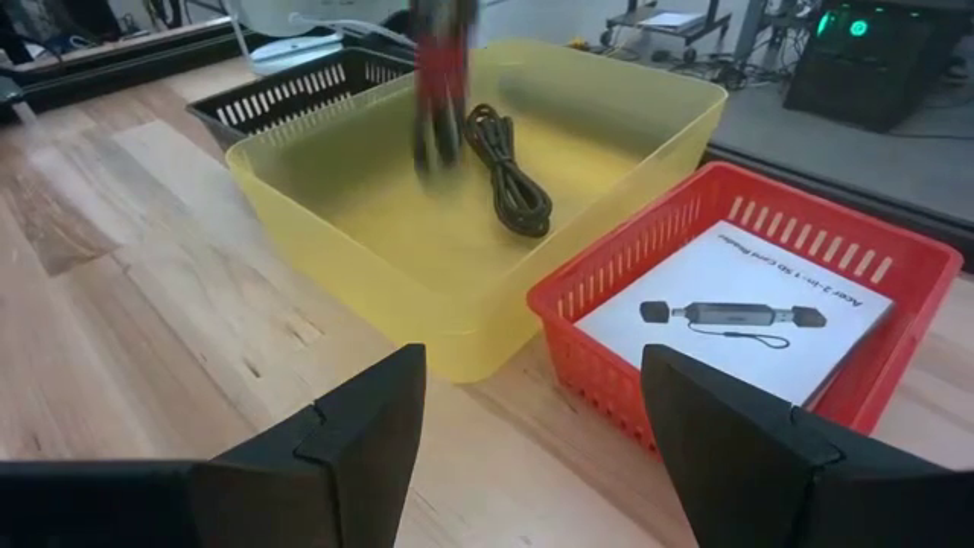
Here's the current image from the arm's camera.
Looking at the picture, is the translucent yellow plastic bin at (397, 238) to the right or to the left of the fingertips?
left
Going by the image alone, is the red basket at (904, 265) on the right or the left of the translucent yellow plastic bin at (397, 238)?
right
